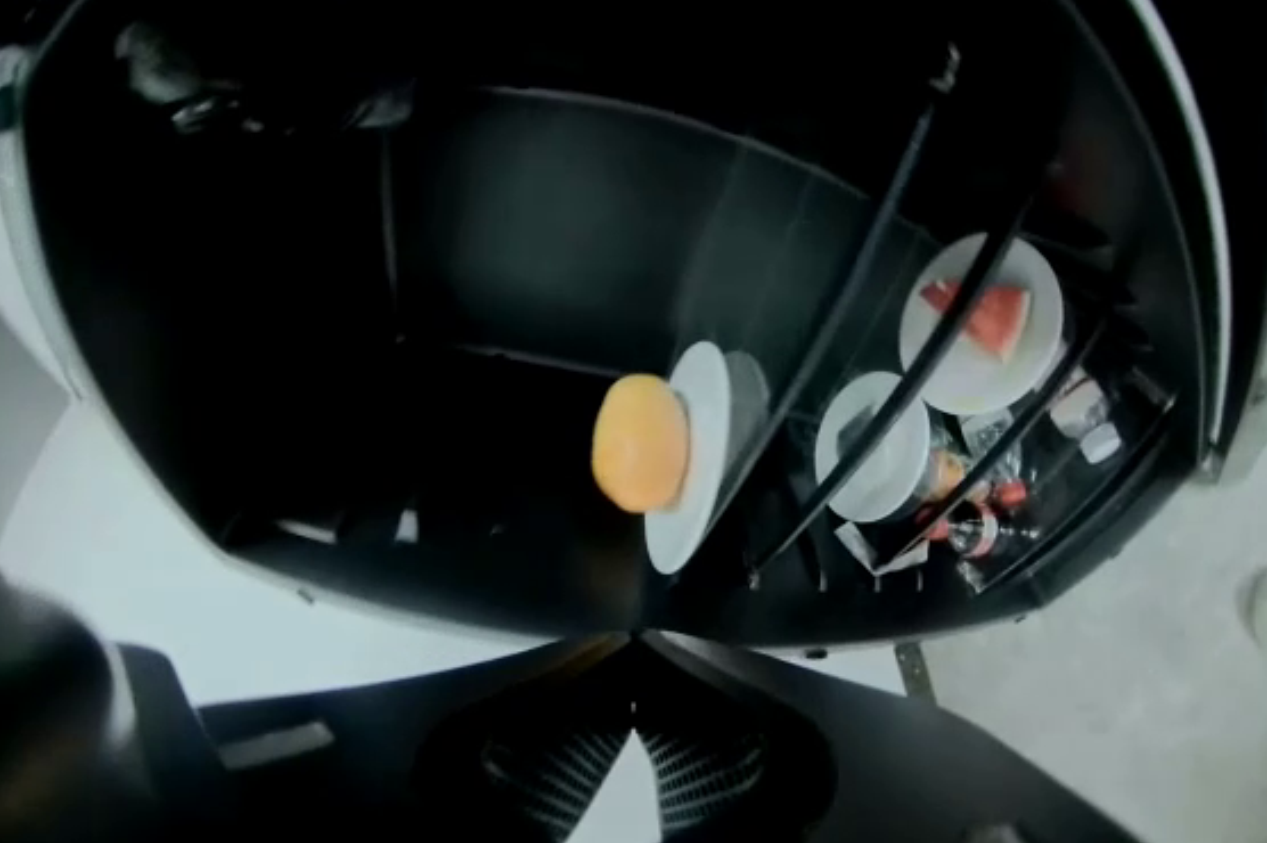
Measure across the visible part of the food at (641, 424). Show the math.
Real size: about 8.6 cm
Opposite edges: (641, 374), (641, 511)
Size in pixels = 511 - 374 = 137 px
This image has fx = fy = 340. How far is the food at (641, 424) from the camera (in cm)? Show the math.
Distance = focal length * real size / size in pixels = 340 * 8.6 / 137 = 21.3 cm
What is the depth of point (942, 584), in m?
0.297
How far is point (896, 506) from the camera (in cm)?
25.6
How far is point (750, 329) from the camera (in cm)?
35.0
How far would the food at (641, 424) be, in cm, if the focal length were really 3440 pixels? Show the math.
Distance = focal length * real size / size in pixels = 3440 * 8.6 / 137 = 215.9 cm
